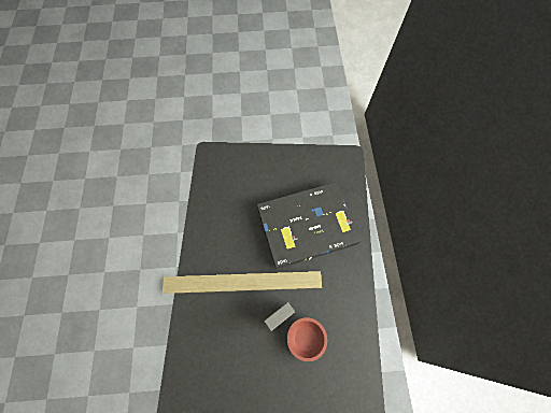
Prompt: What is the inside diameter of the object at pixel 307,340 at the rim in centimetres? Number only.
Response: 4.6

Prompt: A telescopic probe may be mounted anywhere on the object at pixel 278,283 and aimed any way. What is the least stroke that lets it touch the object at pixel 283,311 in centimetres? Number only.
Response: 2.1

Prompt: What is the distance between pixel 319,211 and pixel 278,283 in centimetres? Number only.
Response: 12.5

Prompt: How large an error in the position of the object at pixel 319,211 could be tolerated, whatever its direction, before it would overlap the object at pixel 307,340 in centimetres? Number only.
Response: 7.7

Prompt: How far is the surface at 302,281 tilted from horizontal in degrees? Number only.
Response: 0

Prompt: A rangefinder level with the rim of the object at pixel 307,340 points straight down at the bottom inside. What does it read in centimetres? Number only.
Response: 1.5

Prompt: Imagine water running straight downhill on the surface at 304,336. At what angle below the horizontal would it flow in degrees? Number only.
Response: 0

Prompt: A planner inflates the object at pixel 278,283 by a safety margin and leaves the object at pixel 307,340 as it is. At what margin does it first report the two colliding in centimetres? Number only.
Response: 4.2

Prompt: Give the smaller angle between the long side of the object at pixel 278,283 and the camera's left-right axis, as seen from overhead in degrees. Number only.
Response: 2

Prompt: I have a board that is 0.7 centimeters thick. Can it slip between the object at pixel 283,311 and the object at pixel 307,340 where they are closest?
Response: yes

